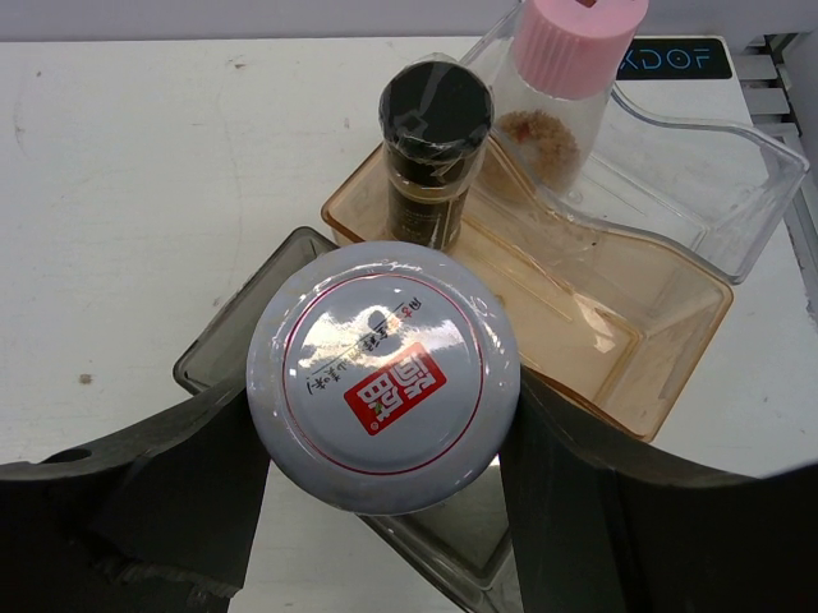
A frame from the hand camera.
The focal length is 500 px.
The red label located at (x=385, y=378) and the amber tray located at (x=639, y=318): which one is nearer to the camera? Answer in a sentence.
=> Of the red label located at (x=385, y=378) and the amber tray located at (x=639, y=318), the lower depth value goes to the red label.
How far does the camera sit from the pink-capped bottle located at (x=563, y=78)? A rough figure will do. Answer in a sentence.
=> Measured from the camera, the pink-capped bottle located at (x=563, y=78) is 21 centimetres away.
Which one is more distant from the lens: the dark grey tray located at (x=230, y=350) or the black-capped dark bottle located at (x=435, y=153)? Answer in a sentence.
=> Of the dark grey tray located at (x=230, y=350) and the black-capped dark bottle located at (x=435, y=153), the camera is farther from the dark grey tray.
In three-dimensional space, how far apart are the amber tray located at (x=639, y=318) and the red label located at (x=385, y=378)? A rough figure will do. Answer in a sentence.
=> The Euclidean distance from the amber tray located at (x=639, y=318) to the red label located at (x=385, y=378) measures 20 centimetres.
